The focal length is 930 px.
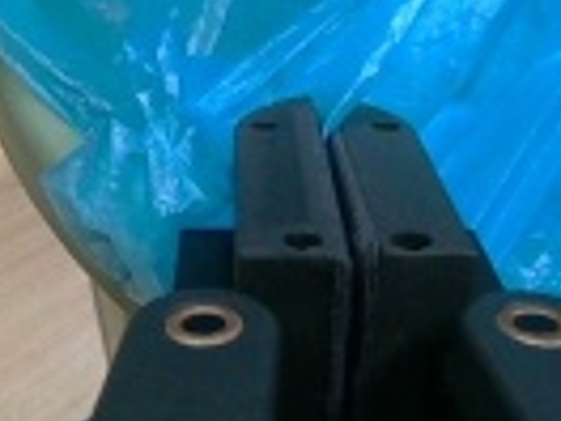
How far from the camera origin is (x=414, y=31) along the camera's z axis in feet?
0.50

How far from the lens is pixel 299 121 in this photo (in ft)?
0.36

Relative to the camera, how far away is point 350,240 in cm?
8.7

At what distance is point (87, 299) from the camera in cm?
34.0

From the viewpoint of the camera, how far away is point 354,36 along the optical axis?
0.15 meters

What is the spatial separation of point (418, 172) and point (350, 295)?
0.02 m

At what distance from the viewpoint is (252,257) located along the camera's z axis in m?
0.08

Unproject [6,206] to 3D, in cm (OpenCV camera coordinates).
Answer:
(-11.0, -0.2, 36.4)

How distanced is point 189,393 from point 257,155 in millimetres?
38

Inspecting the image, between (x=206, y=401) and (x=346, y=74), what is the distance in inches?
3.42

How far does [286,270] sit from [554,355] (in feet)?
0.07

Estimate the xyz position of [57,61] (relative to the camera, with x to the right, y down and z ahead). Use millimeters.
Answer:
(-34, -23, 139)

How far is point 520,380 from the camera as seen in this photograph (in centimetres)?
6.9

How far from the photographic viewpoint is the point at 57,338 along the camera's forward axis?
0.33 metres

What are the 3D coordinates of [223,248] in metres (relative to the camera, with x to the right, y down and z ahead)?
(-0.006, 0.004, 0.089)

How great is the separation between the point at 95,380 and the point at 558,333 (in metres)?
0.26

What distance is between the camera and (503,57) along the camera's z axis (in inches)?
6.22
